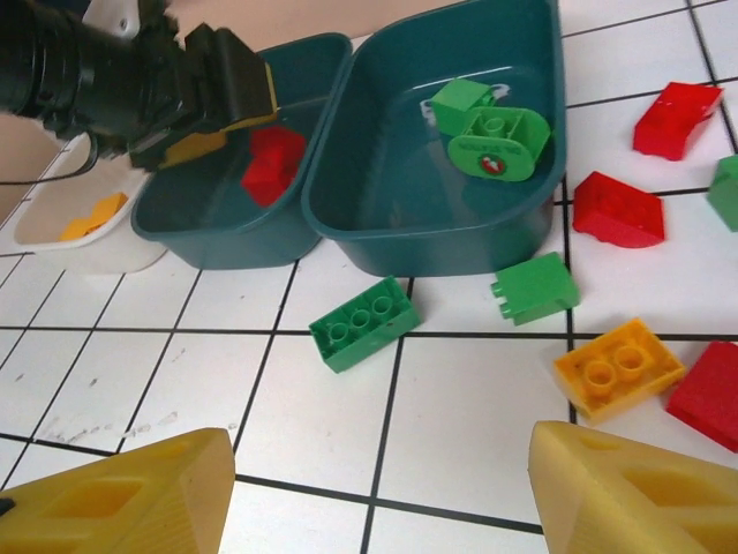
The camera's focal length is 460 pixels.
Q1. Suppose a hand presses on the camera-view left side of the red lego seen at [614, 212] and shoves it sideways; will the red lego seen at [614, 212] go toward the gripper or away from the gripper?
A1. away from the gripper

Q2. If a wipe transition reveals the image starting from the right edge, is the gripper revealed after or before the long green lego seen at [723, 189]?
A2. after

Q3. Seen from the wrist camera, if the arm fetches the orange lego seen at [626, 366] and brings it back to the gripper's starting point, is the trip out a move to the left?
A3. no

Q4. To retreat from the long green lego seen at [723, 189], should a gripper at the image's centre head left or right in the picture?
A4. left

